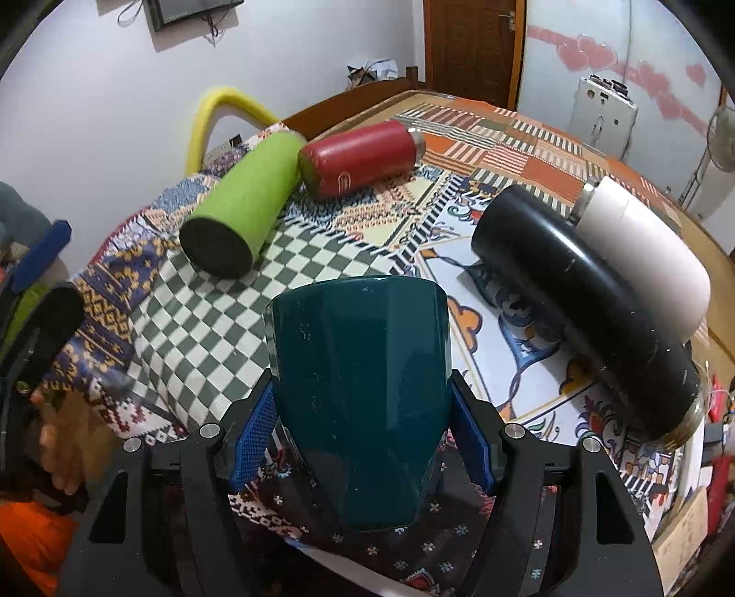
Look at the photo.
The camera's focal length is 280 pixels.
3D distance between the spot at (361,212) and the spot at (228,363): 140 millimeters.
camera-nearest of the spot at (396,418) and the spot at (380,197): The spot at (396,418).
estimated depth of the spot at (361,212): 205 millimeters.
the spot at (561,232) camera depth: 108 millimeters.
